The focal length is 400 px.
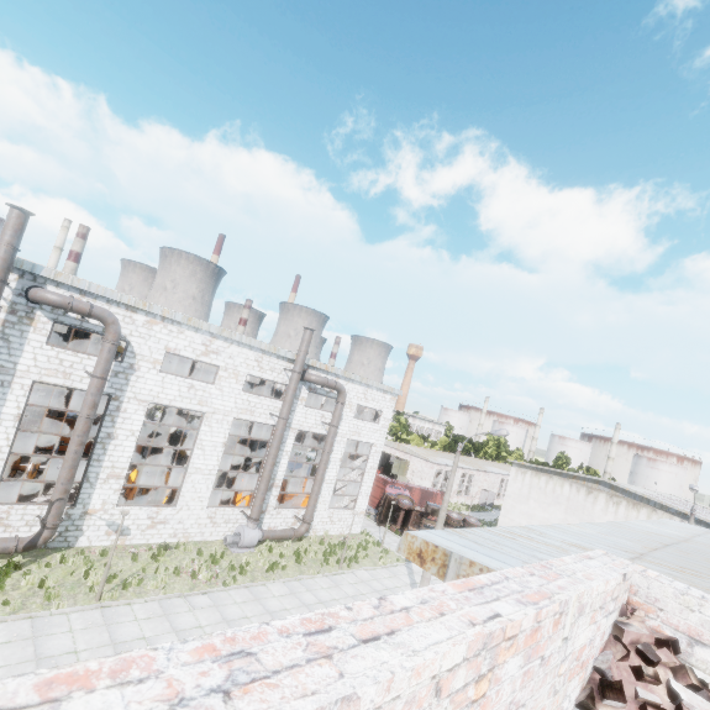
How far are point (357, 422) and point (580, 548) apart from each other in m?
22.5

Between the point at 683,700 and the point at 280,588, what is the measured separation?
19.4 metres

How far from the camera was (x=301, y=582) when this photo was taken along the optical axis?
64.7 feet

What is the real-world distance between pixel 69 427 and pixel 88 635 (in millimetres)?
20196

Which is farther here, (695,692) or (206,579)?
(206,579)

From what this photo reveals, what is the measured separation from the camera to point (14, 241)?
46.1 ft

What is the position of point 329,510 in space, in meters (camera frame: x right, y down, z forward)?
(-1.83, 11.05, 27.31)

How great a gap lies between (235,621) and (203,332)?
1303 cm

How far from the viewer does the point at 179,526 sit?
2026 centimetres

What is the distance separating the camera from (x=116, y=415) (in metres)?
17.8

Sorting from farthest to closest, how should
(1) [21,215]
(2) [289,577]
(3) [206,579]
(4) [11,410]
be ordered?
1. (2) [289,577]
2. (3) [206,579]
3. (4) [11,410]
4. (1) [21,215]

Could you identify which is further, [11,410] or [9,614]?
[11,410]

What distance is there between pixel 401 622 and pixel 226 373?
69.4 feet

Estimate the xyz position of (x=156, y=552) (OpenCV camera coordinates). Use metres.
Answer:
(-9.61, 9.62, 18.61)

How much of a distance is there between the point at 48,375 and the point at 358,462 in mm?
21454

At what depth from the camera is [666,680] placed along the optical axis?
248 centimetres

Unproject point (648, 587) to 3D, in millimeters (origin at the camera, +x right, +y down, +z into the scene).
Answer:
(2198, 1750, 2914)

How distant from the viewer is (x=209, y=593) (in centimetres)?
1652

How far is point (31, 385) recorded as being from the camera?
15.8 m

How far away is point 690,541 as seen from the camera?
35.5ft

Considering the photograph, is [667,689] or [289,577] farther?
[289,577]

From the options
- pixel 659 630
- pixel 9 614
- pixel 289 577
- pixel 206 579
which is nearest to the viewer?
pixel 659 630

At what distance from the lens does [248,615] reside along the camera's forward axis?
15762 millimetres
